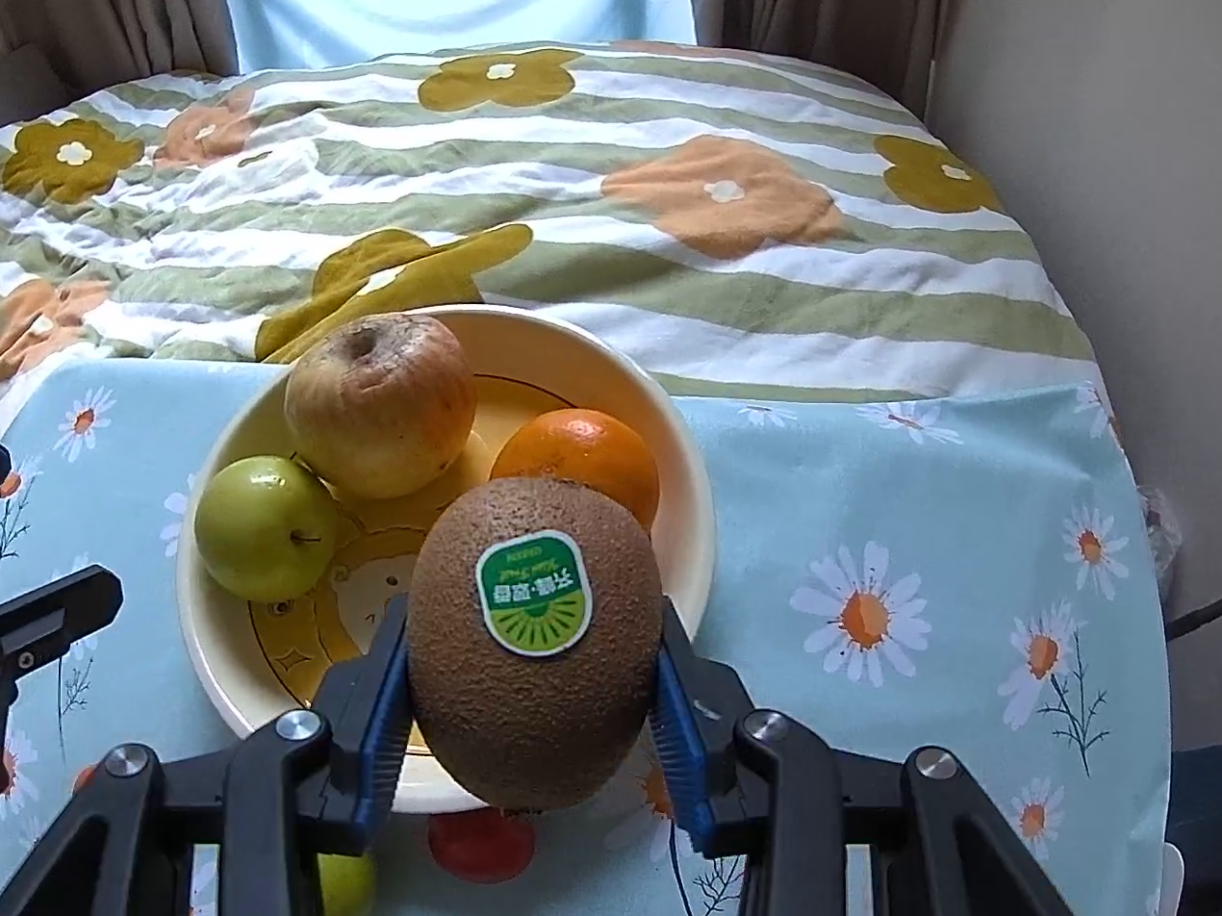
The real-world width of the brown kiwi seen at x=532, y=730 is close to 4 cm.
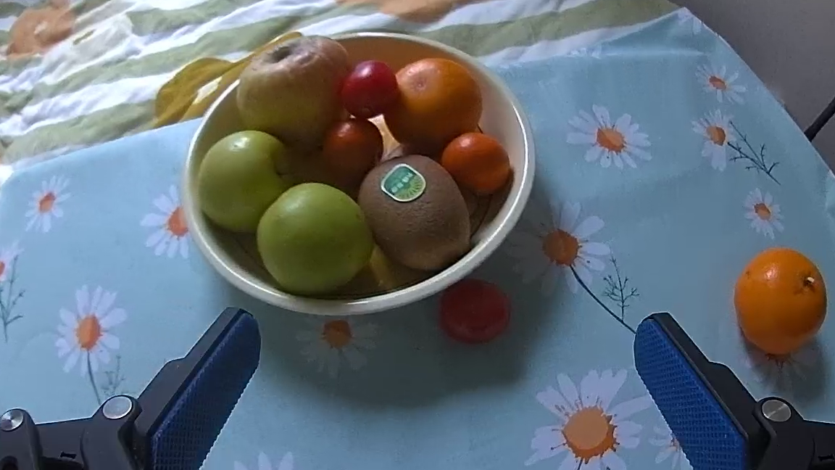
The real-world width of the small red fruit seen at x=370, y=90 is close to 3 cm.
